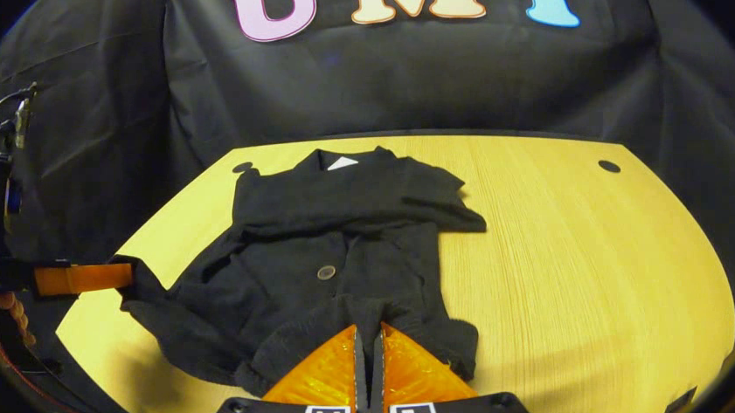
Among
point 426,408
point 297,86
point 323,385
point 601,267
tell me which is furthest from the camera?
point 297,86

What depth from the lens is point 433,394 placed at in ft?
0.249

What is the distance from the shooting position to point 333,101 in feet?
2.497

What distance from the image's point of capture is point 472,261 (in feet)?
0.970

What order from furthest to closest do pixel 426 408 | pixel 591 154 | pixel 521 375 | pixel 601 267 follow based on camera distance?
pixel 591 154
pixel 601 267
pixel 521 375
pixel 426 408

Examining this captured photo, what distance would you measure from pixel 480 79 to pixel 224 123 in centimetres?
81.7

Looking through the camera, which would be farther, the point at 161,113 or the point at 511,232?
the point at 161,113

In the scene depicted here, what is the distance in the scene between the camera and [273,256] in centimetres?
33.8

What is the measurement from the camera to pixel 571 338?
189 mm

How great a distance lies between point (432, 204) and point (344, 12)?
2.170 ft

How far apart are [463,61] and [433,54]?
0.264ft

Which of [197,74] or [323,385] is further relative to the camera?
[197,74]

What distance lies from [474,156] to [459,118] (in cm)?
27.3

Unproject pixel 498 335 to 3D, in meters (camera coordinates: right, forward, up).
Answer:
(0.119, 0.213, -0.127)

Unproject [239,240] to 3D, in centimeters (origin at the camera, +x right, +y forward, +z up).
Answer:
(-16.9, 35.5, -4.8)

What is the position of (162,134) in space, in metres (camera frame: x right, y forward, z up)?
(-0.730, 0.821, 0.315)

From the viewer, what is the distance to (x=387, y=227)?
1.065 feet

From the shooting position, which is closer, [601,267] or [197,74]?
[601,267]

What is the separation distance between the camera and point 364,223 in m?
0.330

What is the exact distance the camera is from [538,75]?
600 mm

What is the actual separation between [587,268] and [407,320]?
253 millimetres

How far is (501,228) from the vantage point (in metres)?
0.333

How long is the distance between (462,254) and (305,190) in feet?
0.749
